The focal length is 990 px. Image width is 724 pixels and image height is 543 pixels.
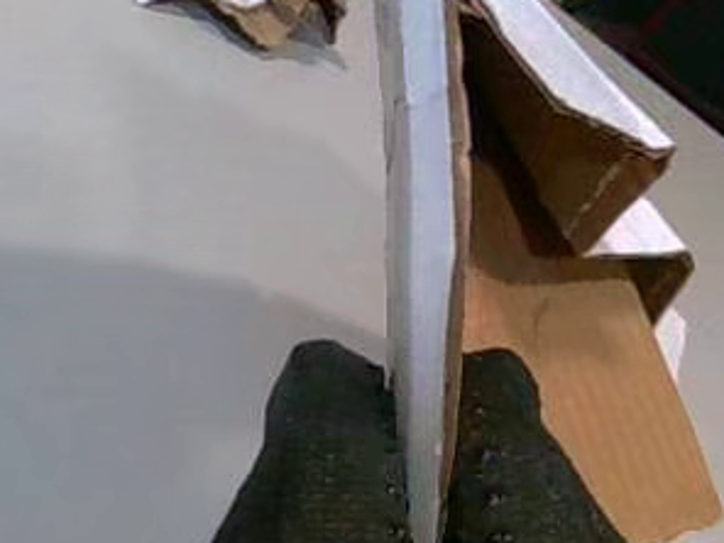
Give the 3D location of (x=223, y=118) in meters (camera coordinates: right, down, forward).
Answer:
(-0.046, -0.051, 0.332)

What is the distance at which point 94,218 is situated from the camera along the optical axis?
25.7 cm

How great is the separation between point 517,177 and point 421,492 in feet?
0.313

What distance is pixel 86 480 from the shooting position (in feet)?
0.641

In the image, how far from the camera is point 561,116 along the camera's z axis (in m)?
0.140

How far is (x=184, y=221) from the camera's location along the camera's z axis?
27.8 cm

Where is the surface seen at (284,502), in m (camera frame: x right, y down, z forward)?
(-0.005, 0.016, 0.067)

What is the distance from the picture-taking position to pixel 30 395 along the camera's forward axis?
0.204m

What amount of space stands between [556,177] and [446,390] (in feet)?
0.252

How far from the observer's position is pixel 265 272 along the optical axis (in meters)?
0.280

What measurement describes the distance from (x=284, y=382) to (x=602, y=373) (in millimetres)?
93

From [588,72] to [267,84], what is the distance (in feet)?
0.752

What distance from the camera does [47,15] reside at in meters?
0.320

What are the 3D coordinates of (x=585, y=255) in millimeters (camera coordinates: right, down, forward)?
(35, -2, 157)

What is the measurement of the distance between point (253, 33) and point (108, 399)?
20.4 cm

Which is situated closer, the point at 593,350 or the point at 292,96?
the point at 593,350

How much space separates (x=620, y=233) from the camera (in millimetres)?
166

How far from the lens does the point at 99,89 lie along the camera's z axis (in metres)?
0.305

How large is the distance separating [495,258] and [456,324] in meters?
0.083
